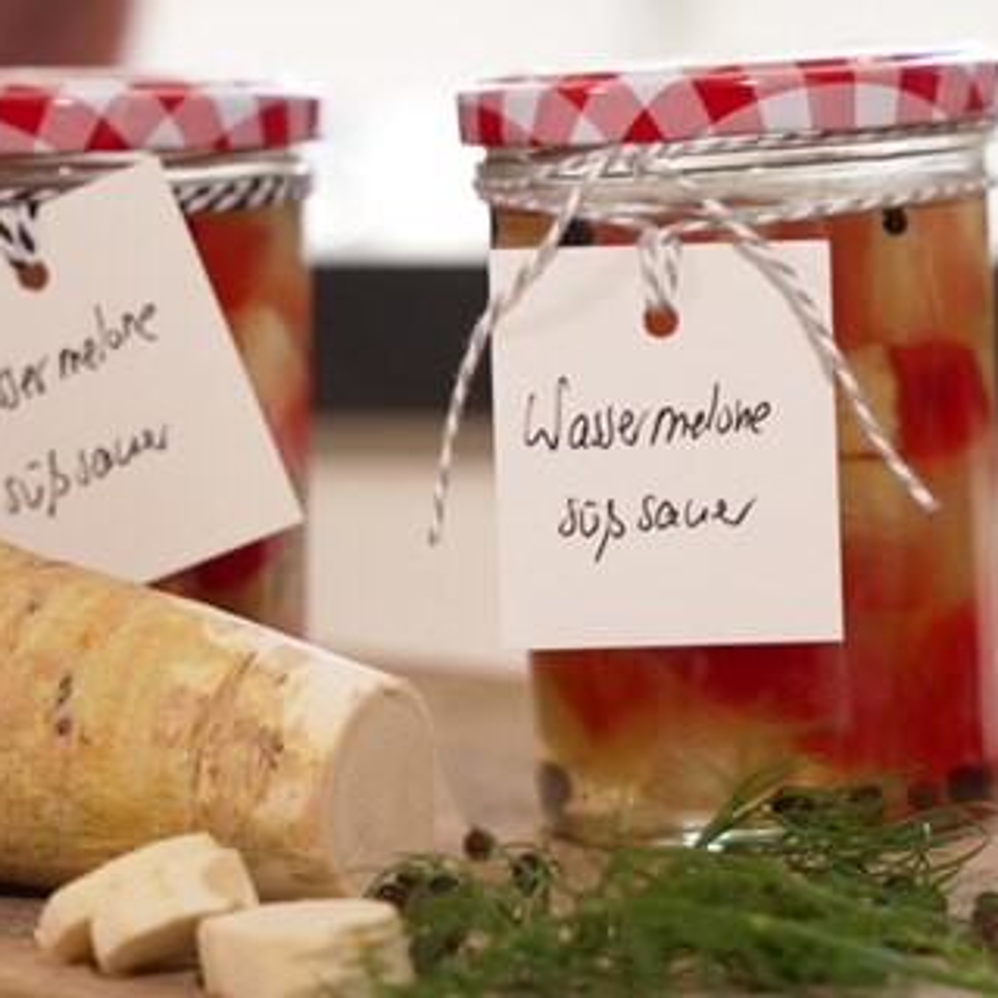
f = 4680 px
Operator: I need the length of the glass jar near column 912, row 382.
Robot: 0.112 meters
Operator: Looking at the glass jar near column 912, row 382, how wide is it?
Robot: 0.078 meters
Operator: Give an estimate of the distance between the red and white checkered lid near column 734, row 101 and the glass jar near column 912, row 382.
Robot: 0.054 meters
Operator: Tell me how far into the scene the handwritten paper tag near column 88, row 388 sits, measured from the camera.
Robot: 0.771 meters
